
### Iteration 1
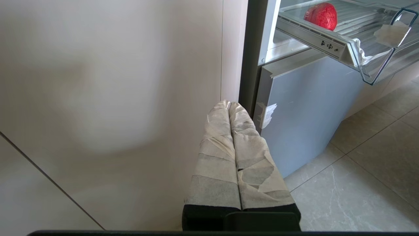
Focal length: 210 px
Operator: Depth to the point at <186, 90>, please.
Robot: 21.1 inches.
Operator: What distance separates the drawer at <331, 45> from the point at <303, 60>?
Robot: 5.3 inches.
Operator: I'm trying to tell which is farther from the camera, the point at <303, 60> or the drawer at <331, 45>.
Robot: The point at <303, 60>.

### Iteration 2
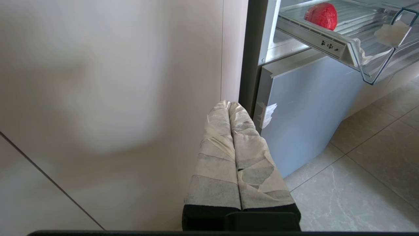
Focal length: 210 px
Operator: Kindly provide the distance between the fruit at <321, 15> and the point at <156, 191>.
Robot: 28.4 inches.
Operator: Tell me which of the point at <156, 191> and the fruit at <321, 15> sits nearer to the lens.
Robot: The fruit at <321, 15>.
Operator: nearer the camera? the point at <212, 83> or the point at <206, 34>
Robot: The point at <206, 34>.

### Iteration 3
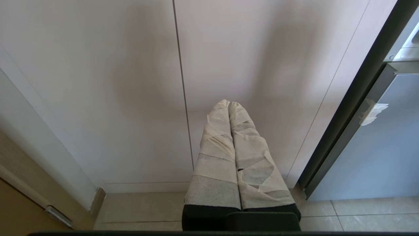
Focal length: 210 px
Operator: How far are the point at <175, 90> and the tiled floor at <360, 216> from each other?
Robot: 44.1 inches.
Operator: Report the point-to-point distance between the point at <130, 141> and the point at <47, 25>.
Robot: 17.6 inches.
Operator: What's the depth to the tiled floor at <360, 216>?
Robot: 42.4 inches.
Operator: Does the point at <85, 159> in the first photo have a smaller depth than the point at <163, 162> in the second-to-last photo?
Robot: Yes.
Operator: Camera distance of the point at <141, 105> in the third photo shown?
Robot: 27.7 inches.

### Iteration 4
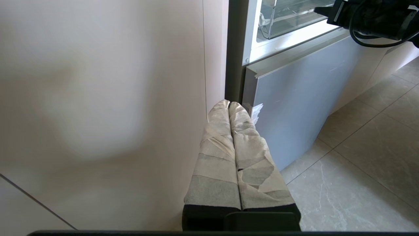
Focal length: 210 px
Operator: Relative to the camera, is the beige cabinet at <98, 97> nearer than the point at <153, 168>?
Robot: Yes.
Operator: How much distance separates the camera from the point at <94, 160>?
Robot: 20.0 inches.
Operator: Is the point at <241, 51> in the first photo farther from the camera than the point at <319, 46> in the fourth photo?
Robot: No.
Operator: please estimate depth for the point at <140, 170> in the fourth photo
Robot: 24.8 inches.
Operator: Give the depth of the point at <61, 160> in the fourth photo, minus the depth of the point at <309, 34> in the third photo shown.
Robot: -4.0 inches.
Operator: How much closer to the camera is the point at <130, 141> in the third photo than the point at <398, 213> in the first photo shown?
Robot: 10.7 inches.
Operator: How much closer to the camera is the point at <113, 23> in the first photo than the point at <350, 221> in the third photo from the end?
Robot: 27.9 inches.
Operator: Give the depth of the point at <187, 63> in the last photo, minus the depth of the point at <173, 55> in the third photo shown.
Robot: -3.4 inches.
